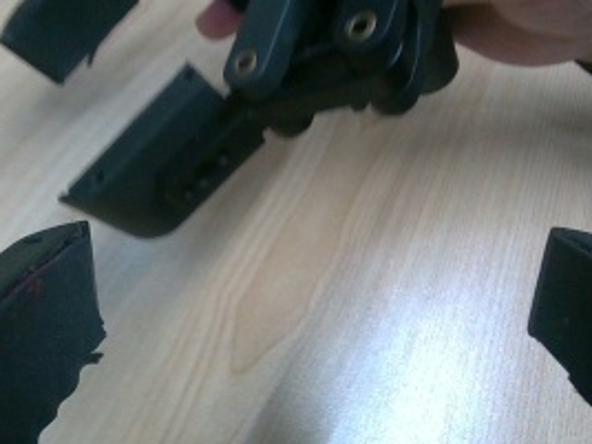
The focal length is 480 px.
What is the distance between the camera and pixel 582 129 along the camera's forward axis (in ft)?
0.848

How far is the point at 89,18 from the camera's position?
0.152m

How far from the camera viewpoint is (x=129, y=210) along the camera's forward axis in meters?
0.099

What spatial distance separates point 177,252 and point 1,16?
152 millimetres

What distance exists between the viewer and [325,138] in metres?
0.220

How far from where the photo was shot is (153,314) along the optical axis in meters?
0.161

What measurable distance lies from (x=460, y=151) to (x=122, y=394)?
180mm

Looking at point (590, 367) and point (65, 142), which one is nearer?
point (590, 367)

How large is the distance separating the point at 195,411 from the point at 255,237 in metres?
0.067

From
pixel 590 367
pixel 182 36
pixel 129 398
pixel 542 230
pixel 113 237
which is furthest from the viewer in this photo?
pixel 182 36

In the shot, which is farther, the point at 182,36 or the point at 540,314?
the point at 182,36

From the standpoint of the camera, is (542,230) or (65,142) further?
(542,230)

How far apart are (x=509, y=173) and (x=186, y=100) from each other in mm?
184

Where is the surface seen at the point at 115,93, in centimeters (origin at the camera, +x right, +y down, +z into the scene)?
(-8.0, -5.7, 21.0)

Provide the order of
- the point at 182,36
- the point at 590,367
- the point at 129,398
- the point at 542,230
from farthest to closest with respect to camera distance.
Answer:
the point at 182,36 > the point at 542,230 > the point at 129,398 > the point at 590,367

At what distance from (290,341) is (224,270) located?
0.116 feet

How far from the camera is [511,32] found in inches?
6.24

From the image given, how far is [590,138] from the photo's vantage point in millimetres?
256

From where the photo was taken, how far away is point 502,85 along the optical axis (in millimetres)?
265

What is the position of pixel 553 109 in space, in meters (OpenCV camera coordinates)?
(0.136, -0.060, 0.262)

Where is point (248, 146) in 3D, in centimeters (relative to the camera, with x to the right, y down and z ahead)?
(-1.0, -1.6, 10.3)

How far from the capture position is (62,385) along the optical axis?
76 mm

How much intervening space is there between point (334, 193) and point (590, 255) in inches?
5.05
